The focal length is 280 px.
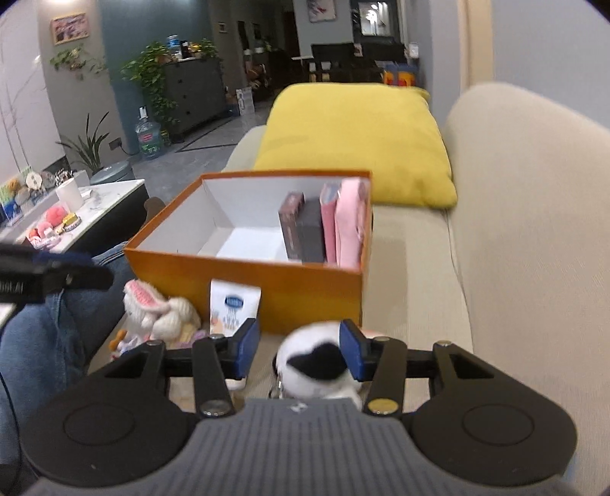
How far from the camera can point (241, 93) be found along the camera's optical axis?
11.439 ft

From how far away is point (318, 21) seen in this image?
138.38 inches

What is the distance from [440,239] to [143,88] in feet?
10.58

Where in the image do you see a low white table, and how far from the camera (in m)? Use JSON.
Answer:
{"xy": [84, 202], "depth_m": 0.848}

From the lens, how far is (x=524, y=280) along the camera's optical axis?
0.793ft

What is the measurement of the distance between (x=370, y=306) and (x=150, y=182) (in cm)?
228.4

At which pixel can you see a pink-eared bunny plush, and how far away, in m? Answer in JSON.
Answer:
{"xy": [156, 311], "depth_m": 0.287}

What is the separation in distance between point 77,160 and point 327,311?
271.1 centimetres

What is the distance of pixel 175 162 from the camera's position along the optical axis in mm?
2350

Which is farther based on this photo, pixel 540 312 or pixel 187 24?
pixel 187 24

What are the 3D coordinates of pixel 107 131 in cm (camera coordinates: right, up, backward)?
(-189.3, 122.1, -211.3)

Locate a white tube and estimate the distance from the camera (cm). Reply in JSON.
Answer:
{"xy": [233, 305], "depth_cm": 29.0}

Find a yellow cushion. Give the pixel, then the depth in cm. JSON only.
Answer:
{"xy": [358, 141], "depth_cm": 53.9}

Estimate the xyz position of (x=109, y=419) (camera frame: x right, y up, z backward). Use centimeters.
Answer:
(-4.2, -3.5, -4.4)

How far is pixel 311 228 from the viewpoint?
38.1 cm

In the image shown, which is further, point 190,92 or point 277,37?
point 277,37

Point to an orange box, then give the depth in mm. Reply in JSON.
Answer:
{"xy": [267, 282], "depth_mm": 280}

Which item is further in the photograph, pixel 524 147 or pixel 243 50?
pixel 243 50

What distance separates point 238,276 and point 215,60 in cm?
401.8

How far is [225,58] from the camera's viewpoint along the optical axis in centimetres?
349.9

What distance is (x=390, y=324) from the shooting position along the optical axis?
341mm

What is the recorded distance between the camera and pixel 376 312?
35.7cm
